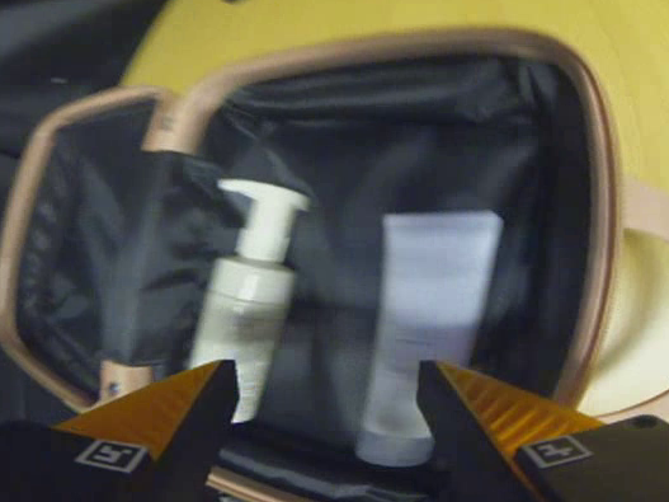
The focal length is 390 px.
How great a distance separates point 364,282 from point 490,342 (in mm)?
85

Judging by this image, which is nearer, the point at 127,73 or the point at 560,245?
the point at 560,245

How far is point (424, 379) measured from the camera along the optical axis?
14.9cm

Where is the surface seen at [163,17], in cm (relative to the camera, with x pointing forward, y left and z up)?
(39.6, 23.6, 37.5)

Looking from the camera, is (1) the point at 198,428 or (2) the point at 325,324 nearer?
(1) the point at 198,428

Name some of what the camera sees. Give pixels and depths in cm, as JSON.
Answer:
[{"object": "pump bottle", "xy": [251, 294], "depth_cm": 22.6}, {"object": "suitcase", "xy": [315, 141], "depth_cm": 25.2}, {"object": "tube", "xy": [424, 319], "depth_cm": 20.3}]

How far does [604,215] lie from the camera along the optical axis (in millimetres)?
117

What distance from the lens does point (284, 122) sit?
0.25 metres

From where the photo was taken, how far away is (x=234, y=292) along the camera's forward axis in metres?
0.23

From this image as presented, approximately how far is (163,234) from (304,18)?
262mm

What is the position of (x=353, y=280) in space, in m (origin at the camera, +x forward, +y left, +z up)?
(0.233, -0.012, -0.020)

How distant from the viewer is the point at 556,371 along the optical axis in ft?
0.43

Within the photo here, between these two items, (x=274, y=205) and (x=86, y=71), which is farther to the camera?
(x=86, y=71)

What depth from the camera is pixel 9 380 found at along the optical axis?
385 millimetres

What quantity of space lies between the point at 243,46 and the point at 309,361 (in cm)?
33.5

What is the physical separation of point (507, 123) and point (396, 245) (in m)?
0.11

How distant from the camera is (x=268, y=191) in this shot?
0.24 meters

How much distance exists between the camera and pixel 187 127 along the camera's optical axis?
0.22m
